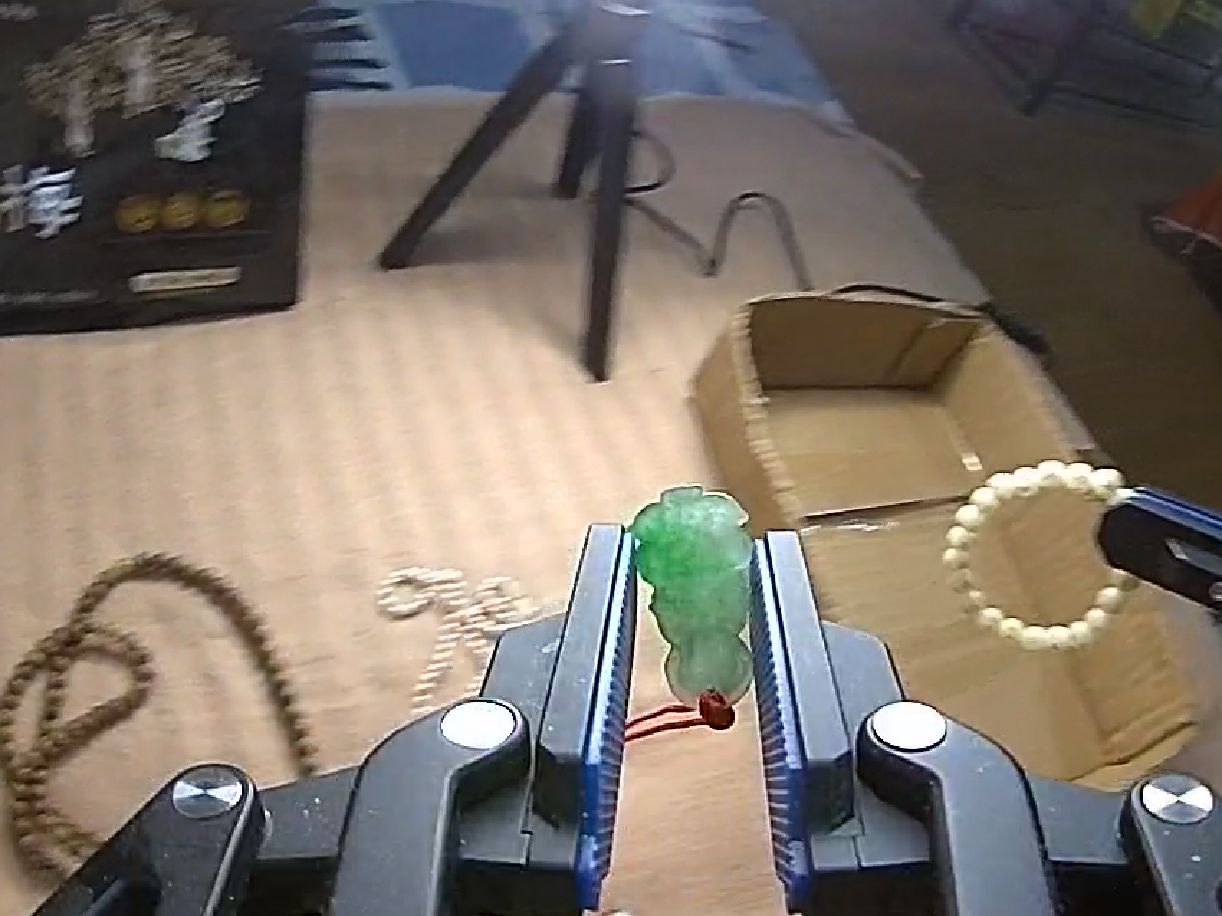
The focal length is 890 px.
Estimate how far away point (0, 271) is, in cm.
30.2
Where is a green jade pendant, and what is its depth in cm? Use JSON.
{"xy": [686, 537], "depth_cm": 11.8}
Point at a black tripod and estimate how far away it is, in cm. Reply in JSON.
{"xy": [598, 36], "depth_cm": 36.4}
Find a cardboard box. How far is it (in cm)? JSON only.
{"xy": [854, 419], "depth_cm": 46.8}
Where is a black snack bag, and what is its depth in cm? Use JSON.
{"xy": [16, 160], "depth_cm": 28.4}
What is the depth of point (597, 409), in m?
0.42
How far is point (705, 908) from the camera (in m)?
0.27
